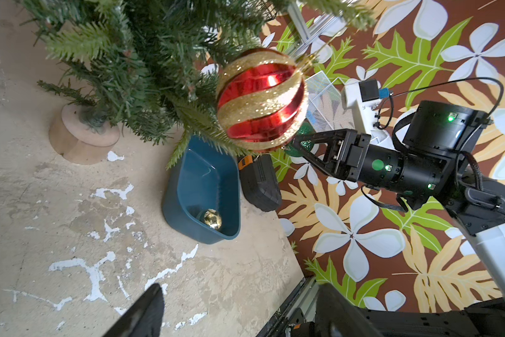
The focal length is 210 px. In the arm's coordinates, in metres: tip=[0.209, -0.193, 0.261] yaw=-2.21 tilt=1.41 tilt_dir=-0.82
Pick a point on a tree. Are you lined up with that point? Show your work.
Tree: pixel (128, 32)
Where the gripper would land if it went straight down: below the picture
Offset right in the picture ≈ -0.113 m
Offset up in the picture ≈ 0.152 m
Picture right, in the arm's axes = (cos(yaw), sin(yaw)) = (cos(-2.21), sin(-2.21)) = (-0.597, -0.803)
Picture up, in the arm's axes = (-sin(yaw), cos(yaw)) = (0.803, -0.597)
Move = offset right × picture right + offset up × picture up = -0.113 × (-0.597, -0.803) + 0.152 × (0.803, -0.597) = (0.190, 0.000) m
Goal = tip + move = (0.209, -0.193) + (0.190, 0.000) = (0.399, -0.193) m
Distance to move = √(0.190² + 0.000²) = 0.190 m
Lined up (within 0.02 m)? 0.190 ≥ 0.02, so no
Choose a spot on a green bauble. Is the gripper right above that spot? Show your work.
Green bauble: pixel (294, 151)
Where the gripper would land if it went straight down: below the picture
Offset right in the picture ≈ 0.128 m
Offset up in the picture ≈ 0.246 m
Picture right, in the arm's axes = (cos(yaw), sin(yaw)) = (cos(-2.21), sin(-2.21)) = (-0.597, -0.803)
Picture up, in the arm's axes = (-sin(yaw), cos(yaw)) = (0.803, -0.597)
Move = offset right × picture right + offset up × picture up = 0.128 × (-0.597, -0.803) + 0.246 × (0.803, -0.597) = (0.121, -0.250) m
Goal = tip + move = (0.209, -0.193) + (0.121, -0.250) = (0.330, -0.443) m
Distance to move = √(0.121² + (-0.250)²) = 0.278 m
Lined up (within 0.02 m)? 0.278 ≥ 0.02, so no
